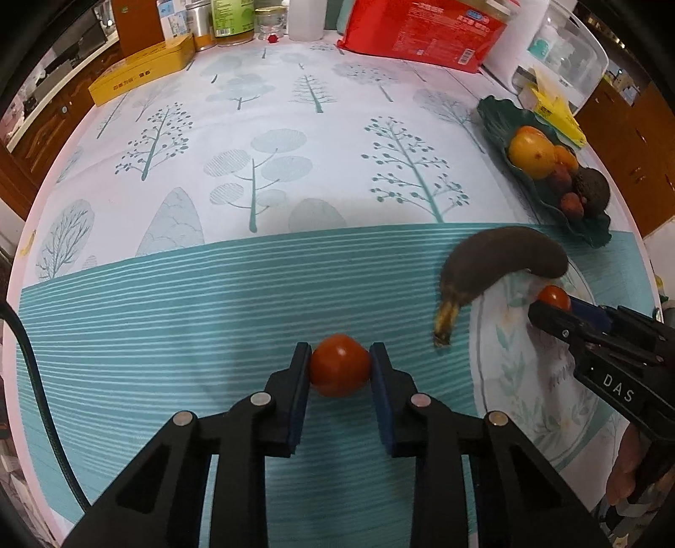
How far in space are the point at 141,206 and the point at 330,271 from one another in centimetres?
15.4

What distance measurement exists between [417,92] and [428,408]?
0.333 meters

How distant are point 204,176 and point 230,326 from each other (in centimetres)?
11.5

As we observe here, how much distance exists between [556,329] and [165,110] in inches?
16.01

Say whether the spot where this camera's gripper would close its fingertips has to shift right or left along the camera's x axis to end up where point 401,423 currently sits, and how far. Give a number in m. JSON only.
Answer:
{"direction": "right", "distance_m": 0.020}

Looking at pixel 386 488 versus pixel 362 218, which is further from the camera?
pixel 362 218

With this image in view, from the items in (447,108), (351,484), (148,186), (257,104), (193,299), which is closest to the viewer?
(351,484)

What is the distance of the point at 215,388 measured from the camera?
0.391 feet

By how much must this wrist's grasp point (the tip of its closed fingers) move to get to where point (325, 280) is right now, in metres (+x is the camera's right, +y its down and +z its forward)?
(-0.006, -0.038, 0.016)

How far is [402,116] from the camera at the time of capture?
0.215m

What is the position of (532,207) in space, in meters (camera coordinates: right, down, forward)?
(0.197, -0.078, 0.197)

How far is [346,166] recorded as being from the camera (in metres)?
0.179

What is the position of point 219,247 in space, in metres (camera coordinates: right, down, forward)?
(-0.071, -0.023, 0.146)

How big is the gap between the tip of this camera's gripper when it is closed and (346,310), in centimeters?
2.5

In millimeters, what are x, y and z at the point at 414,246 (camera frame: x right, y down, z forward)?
(51, -25, 161)

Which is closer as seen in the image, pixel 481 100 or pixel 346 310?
pixel 346 310

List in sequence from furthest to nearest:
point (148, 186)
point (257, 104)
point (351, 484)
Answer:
point (257, 104) → point (148, 186) → point (351, 484)

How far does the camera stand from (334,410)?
123mm

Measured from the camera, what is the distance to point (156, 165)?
164 millimetres

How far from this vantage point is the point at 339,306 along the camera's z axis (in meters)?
0.142

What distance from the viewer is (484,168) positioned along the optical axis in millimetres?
204

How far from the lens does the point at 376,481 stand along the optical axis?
111mm

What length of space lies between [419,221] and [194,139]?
0.201m

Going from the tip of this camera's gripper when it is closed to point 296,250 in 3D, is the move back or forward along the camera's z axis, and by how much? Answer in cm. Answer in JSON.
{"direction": "forward", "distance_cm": 2.0}

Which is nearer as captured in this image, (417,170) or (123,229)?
(123,229)

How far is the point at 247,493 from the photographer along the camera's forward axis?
4.0cm

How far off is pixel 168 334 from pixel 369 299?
4.68 inches
